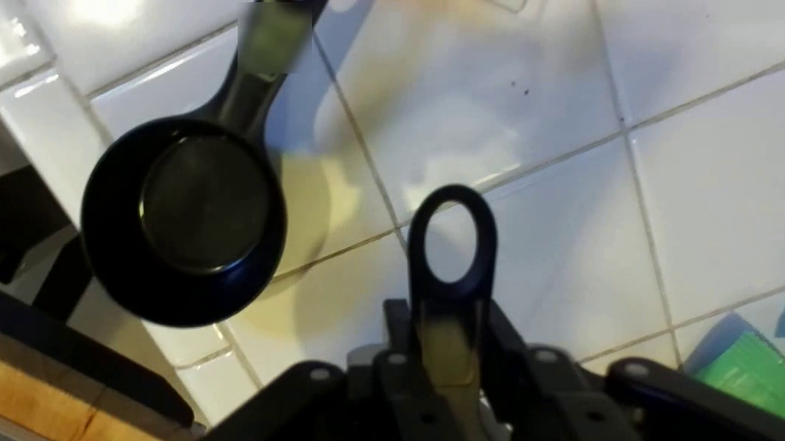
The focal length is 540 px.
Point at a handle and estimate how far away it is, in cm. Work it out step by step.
Position in the image: (281, 20)
Edges: (237, 48), (288, 70)
Apparent size = √((288 − 237)² + (70 − 48)²) = 56 px
Real size ≈ 1.9 cm
Distance = focal length × real size ÷ apparent size = 540 × 1.9 ÷ 56 = 18.3 cm
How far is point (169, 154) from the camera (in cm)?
23.6
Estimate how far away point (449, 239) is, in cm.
25.7
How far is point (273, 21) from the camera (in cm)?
18.5
